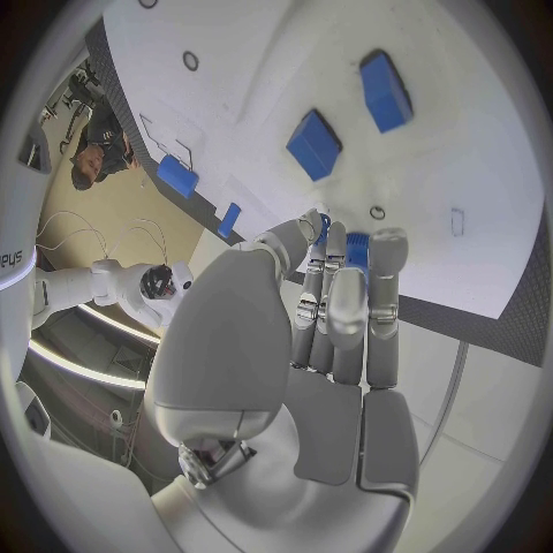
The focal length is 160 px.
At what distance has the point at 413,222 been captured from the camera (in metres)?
0.077

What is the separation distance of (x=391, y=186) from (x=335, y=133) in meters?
0.039

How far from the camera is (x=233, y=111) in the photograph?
7.5 centimetres

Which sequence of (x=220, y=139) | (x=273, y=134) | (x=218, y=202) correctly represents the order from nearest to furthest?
(x=273, y=134)
(x=220, y=139)
(x=218, y=202)

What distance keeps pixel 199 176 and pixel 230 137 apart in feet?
0.425

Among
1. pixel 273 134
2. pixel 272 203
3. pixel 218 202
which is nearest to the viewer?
pixel 273 134

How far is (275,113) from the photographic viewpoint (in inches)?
2.63

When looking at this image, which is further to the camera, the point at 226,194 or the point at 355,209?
the point at 226,194

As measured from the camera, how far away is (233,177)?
15.5 cm

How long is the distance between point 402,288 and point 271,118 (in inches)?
7.47

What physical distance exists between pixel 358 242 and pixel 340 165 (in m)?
0.063

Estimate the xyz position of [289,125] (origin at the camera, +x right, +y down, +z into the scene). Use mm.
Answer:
(6, -66, 69)

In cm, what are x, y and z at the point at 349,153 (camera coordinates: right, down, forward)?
(3.6, -5.0, 6.5)

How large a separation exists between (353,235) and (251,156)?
10.2 centimetres

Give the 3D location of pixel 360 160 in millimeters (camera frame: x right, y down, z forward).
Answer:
(41, -48, 65)

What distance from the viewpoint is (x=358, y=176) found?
7.6cm

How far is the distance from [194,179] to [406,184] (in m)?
0.248

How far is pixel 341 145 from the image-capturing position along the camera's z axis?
0.208 ft

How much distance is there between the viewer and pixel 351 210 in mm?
105

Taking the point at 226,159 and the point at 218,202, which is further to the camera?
the point at 218,202

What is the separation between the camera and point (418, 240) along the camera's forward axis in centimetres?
8.4

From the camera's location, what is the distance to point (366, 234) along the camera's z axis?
11.8cm
